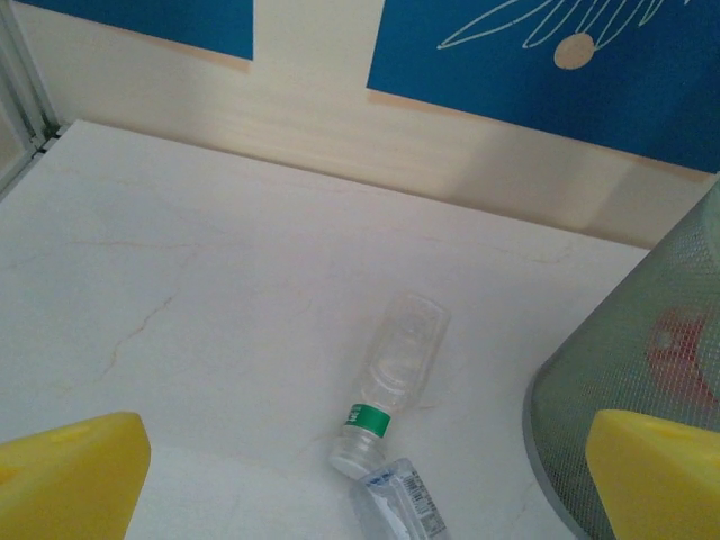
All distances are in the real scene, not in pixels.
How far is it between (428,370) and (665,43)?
0.38 m

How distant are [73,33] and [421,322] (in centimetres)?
47.6

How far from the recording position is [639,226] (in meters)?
0.58

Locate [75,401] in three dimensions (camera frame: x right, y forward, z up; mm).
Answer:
(-230, 354, -106)

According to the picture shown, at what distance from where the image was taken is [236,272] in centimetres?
45.6

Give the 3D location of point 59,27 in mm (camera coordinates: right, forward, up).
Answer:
(-321, 467, 258)

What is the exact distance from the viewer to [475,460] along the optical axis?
0.39 metres

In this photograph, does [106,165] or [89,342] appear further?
[106,165]

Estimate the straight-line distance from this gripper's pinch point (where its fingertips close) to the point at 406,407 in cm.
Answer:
28.6

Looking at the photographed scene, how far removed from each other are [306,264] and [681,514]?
42.7 centimetres

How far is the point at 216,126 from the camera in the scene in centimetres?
54.0

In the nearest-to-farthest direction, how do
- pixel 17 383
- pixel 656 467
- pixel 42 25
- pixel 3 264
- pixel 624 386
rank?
pixel 656 467 < pixel 624 386 < pixel 17 383 < pixel 3 264 < pixel 42 25

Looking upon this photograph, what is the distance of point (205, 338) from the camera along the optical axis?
0.41m

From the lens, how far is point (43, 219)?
451mm

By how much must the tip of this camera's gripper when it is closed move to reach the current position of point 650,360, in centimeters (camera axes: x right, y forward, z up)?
(18.0, 18.1, -2.2)

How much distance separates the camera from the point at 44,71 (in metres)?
0.51

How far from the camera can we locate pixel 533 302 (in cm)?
50.8

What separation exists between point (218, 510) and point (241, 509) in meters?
0.02

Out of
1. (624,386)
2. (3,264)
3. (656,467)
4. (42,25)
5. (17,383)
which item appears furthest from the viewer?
(42,25)

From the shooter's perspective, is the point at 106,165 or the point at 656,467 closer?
the point at 656,467

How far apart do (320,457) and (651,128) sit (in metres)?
0.48

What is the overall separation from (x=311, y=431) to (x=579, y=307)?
34.4 cm

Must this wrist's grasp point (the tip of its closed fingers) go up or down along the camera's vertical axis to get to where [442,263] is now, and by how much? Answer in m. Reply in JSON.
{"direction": "up", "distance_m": 0.041}

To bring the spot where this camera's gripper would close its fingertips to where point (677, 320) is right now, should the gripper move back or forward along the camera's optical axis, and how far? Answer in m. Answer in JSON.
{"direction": "forward", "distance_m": 0.162}

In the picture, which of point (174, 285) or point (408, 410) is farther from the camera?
point (174, 285)

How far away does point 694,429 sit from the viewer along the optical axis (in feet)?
0.26

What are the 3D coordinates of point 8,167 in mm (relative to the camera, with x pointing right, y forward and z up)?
(-422, 524, 122)
